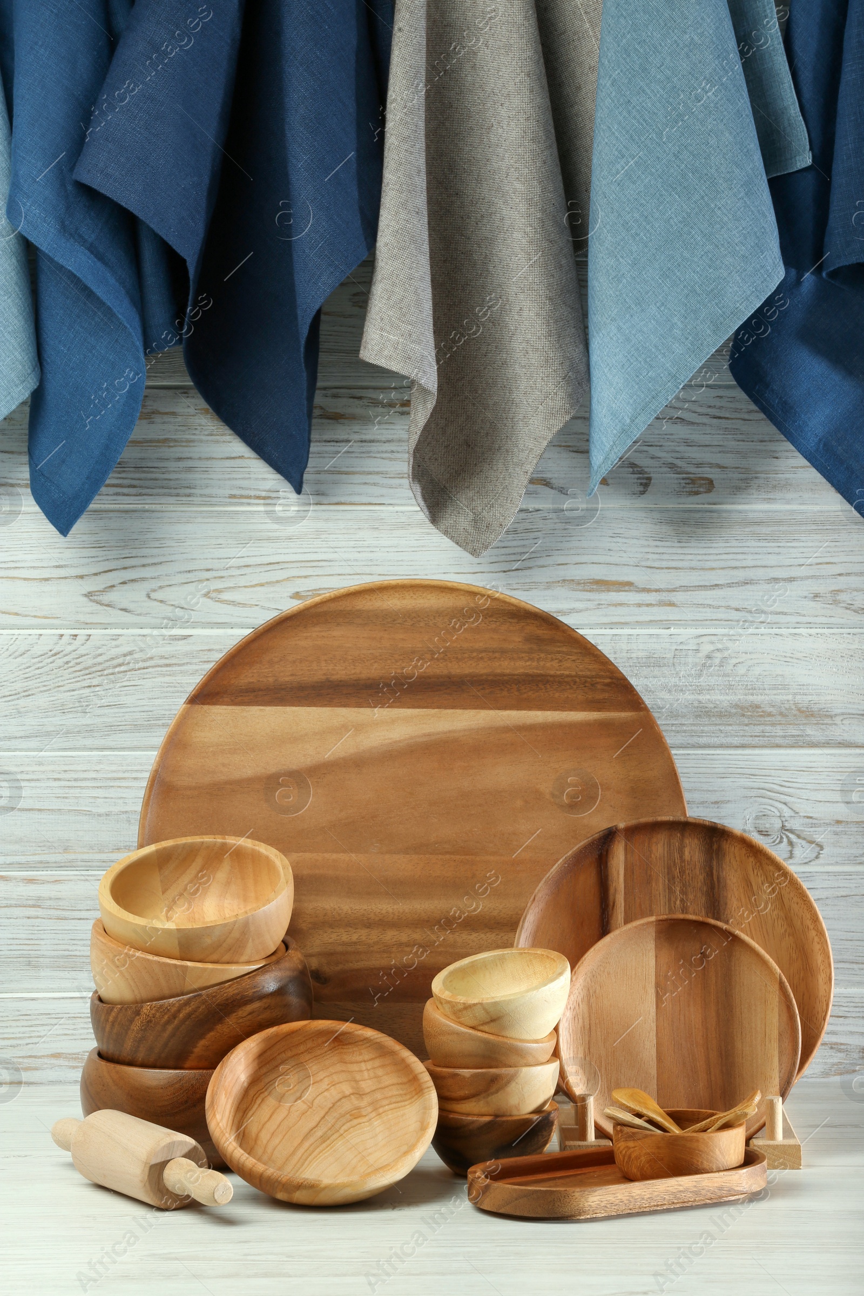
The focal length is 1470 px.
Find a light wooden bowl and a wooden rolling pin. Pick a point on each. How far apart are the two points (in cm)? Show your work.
Light wooden bowl: at (320, 1111), depth ≈ 96.6 cm
Wooden rolling pin: at (141, 1160), depth ≈ 92.9 cm
Difference across the image ≈ 11.2 cm
Depth difference = 96.6 − 92.9 = 3.7 cm
Total distance = √(difference across the image² + depth difference²) = √(11.2² + 3.7²) = 11.8 cm
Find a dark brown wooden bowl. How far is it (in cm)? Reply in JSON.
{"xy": [203, 1018], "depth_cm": 97.0}
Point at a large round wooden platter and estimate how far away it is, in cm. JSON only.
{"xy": [407, 775], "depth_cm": 117.3}
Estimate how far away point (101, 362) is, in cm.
108.7
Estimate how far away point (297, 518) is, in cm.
122.3
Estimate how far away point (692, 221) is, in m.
1.035
